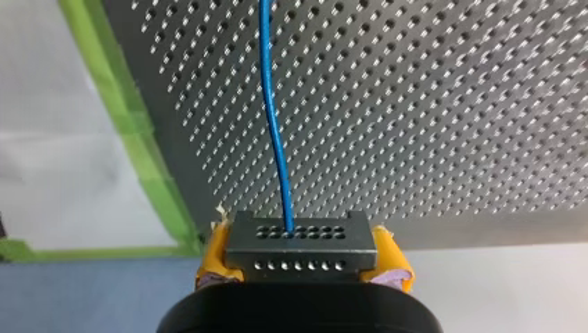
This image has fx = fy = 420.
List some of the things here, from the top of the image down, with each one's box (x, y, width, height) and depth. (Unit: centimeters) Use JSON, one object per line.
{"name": "perforated metal panel", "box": [104, 0, 484, 239], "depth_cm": 40.6}
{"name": "green tape", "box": [60, 0, 140, 255], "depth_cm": 37.3}
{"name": "green tape", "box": [0, 239, 196, 23], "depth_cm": 65.0}

